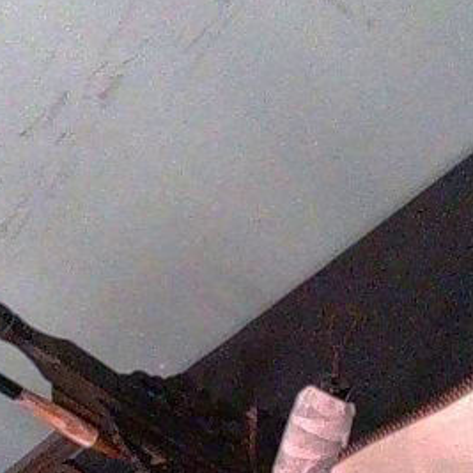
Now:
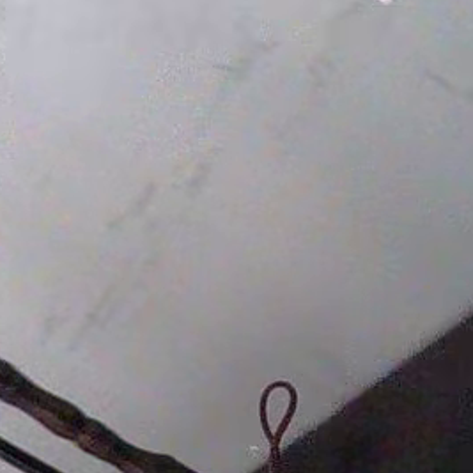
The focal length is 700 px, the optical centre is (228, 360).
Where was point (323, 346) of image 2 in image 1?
[227, 265]
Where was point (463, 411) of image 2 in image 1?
[350, 322]
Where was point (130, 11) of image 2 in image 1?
out of view
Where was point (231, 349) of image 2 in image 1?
[139, 266]
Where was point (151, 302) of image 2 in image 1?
[61, 214]
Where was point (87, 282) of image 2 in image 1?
out of view
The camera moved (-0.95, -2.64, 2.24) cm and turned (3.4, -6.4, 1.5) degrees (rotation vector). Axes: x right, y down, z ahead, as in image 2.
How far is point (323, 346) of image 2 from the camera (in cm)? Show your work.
Same point in image 1: (227, 265)
Lens distortion: small
Corrected for the turn = (227, 265) rotated by (-3.4, 6.4, -1.5) degrees = (303, 306)
Disparity in y = 306 - 346 = -40 px
Pixels from centre = 306 - 360 = -54 px
Depth = (focal length * move down - pixels from centre * move ahead) / disparity = (700 * (-2.64) - (-54) * 2.24) / (-40) = (-1848 - (-120.96)) / (-40) = -1727.04 / (-40) = 43.2 cm
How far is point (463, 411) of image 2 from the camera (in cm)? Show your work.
Same point in image 1: (350, 322)
Lens distortion: small
Corrected for the turn = (350, 322) rotated by (-3.4, 6.4, -1.5) degrees = (432, 359)
Disparity in y = 359 - 411 = -52 px
Pixels from centre = 359 - 360 = -1 px
Depth = (focal length * move down - pixels from centre * move ahead) / disparity = (700 * (-2.64) - (-1) * 2.24) / (-52) = (-1848 - (-2.24)) / (-52) = -1845.76 / (-52) = 35.5 cm
